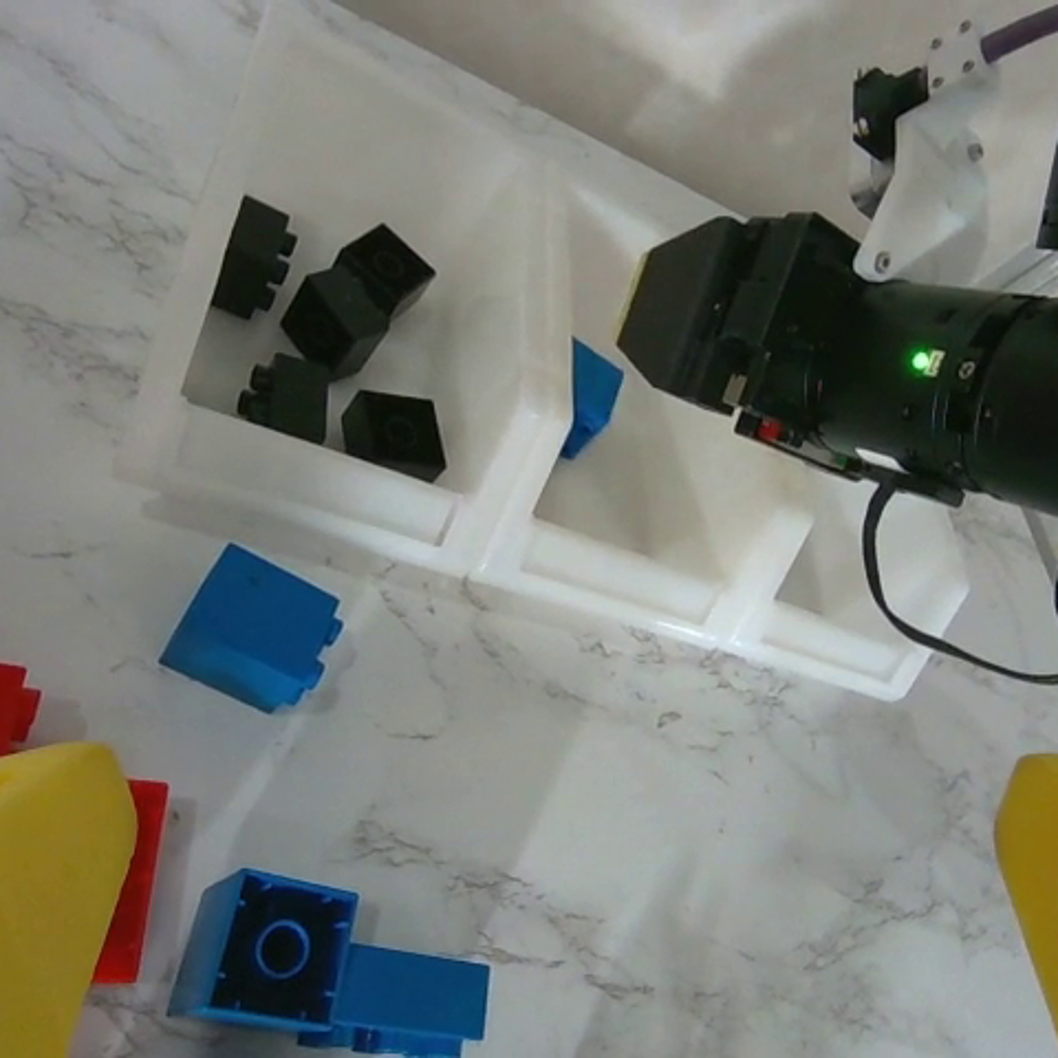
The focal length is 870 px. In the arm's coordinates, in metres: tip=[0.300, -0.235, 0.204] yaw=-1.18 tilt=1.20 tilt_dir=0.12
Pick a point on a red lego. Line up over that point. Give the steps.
Red lego: at (120, 964)
Going straight down, the gripper lands at: (148, 967)
Offset right in the picture ≈ -0.011 m
Offset up in the picture ≈ -0.002 m
Picture right, in the arm's axes = (cos(yaw), sin(yaw)) = (cos(-1.18), sin(-1.18)) = (0.381, -0.925)
Picture up, in the arm's axes = (-sin(yaw), cos(yaw)) = (0.925, 0.381)
Move = offset right × picture right + offset up × picture up = -0.011 × (0.381, -0.925) + (-0.002) × (0.925, 0.381) = (-0.006, 0.009) m
New position = tip + move = (0.300, -0.235) + (-0.006, 0.009) = (0.294, -0.226) m
Length of the move = √((-0.006)² + 0.009²) = 0.011 m
Lined up before the move (within 0.02 m)? 0.011 < 0.02, so yes
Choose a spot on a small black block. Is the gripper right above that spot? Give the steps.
Small black block: at (389, 430)
Going straight down, the gripper lands at: (148, 967)
Offset right in the picture ≈ 0.031 m
Offset up in the picture ≈ 0.181 m
Picture right, in the arm's axes = (cos(yaw), sin(yaw)) = (cos(-1.18), sin(-1.18)) = (0.381, -0.925)
Picture up, in the arm's axes = (-sin(yaw), cos(yaw)) = (0.925, 0.381)
Move = offset right × picture right + offset up × picture up = 0.031 × (0.381, -0.925) + 0.181 × (0.925, 0.381) = (0.179, 0.040) m
New position = tip + move = (0.300, -0.235) + (0.179, 0.040) = (0.479, -0.195) m
Length of the move = √(0.179² + 0.040²) = 0.183 m
Lined up (within 0.02 m)? 0.183 ≥ 0.02, so no
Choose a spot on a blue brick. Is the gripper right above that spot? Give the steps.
Blue brick: at (272, 937)
Going straight down, the gripper lands at: (148, 967)
Offset right in the picture ≈ 0.020 m
Offset up in the picture ≈ 0.005 m
Picture right, in the arm's axes = (cos(yaw), sin(yaw)) = (cos(-1.18), sin(-1.18)) = (0.381, -0.925)
Picture up, in the arm's axes = (-sin(yaw), cos(yaw)) = (0.925, 0.381)
Move = offset right × picture right + offset up × picture up = 0.020 × (0.381, -0.925) + 0.005 × (0.925, 0.381) = (0.012, -0.017) m
New position = tip + move = (0.300, -0.235) + (0.012, -0.017) = (0.312, -0.252) m
Length of the move = √(0.012² + (-0.017)²) = 0.021 m
Lined up (within 0.02 m)? 0.021 ≥ 0.02, so no
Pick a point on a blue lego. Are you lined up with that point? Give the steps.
Blue lego: at (256, 627)
Going straight down, the gripper lands at: (148, 967)
Offset right in the picture ≈ 0.000 m
Offset up in the picture ≈ 0.087 m
Picture right, in the arm's axes = (cos(yaw), sin(yaw)) = (cos(-1.18), sin(-1.18)) = (0.381, -0.925)
Picture up, in the arm's axes = (-sin(yaw), cos(yaw)) = (0.925, 0.381)
Move = offset right × picture right + offset up × picture up = 0.000 × (0.381, -0.925) + 0.087 × (0.925, 0.381) = (0.080, 0.033) m
New position = tip + move = (0.300, -0.235) + (0.080, 0.033) = (0.380, -0.202) m
Length of the move = √(0.080² + 0.033²) = 0.087 m
Lined up (within 0.02 m)? 0.087 ≥ 0.02, so no
